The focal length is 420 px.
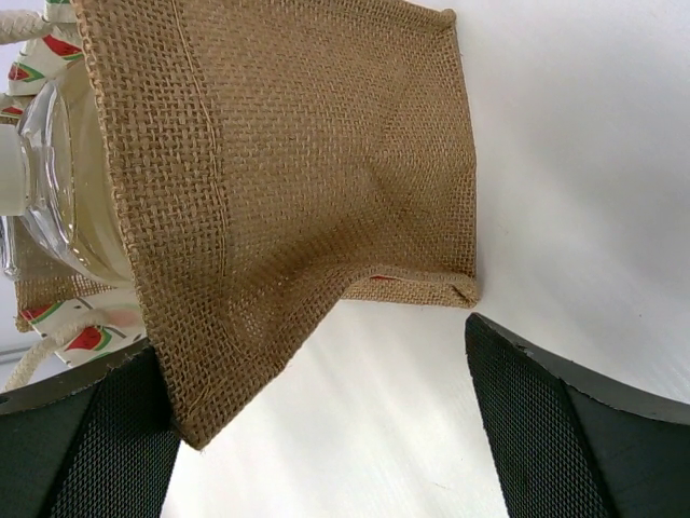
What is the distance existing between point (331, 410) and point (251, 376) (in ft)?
0.629

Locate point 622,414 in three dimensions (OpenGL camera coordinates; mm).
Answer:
(45, -25, -68)

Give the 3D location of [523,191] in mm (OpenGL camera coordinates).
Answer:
(76, 30, -180)

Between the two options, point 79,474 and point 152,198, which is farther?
point 152,198

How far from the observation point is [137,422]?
0.099 meters

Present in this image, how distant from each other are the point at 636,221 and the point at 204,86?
0.151 m

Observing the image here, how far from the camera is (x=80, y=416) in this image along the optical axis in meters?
0.078

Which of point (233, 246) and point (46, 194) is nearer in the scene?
point (233, 246)

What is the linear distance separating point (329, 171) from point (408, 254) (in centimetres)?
5.7

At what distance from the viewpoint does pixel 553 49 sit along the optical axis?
6.53 inches

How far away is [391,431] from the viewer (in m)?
0.251

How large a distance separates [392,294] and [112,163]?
163 millimetres

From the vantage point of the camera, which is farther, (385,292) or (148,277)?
(385,292)

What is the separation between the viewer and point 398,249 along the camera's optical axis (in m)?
0.171

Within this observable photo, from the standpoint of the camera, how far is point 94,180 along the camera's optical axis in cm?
13.7

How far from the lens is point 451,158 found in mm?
187

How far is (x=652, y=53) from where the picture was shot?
0.143 meters

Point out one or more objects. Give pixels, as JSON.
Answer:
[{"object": "clear glass bottle", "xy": [54, 189]}]
